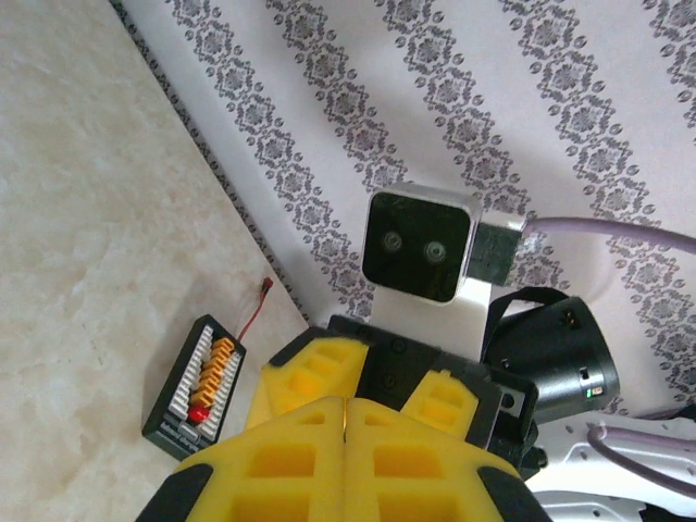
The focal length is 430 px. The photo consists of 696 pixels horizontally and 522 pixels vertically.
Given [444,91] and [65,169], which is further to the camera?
[444,91]

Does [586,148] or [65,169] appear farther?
[586,148]

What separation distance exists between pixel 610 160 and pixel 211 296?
0.544 m

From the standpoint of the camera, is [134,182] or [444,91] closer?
[134,182]

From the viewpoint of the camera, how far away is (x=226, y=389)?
17.39 inches

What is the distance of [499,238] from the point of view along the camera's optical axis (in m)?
0.158

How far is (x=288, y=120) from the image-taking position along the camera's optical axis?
2.123 ft

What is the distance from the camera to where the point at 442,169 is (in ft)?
2.019

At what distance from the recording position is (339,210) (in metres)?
0.672

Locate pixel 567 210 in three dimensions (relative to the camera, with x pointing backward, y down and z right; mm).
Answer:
(-594, -71, 313)

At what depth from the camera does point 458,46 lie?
56.0cm

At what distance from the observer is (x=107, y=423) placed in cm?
33.8

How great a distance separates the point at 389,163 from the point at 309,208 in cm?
14.6

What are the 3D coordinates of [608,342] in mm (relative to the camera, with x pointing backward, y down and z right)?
(-644, 123, 403)

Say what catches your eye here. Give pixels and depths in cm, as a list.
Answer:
- flat black card (198, 389): 40.9 cm

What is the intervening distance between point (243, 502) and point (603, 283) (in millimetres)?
684

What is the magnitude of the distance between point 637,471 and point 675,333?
42.0 cm

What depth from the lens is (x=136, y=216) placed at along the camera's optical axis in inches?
18.00
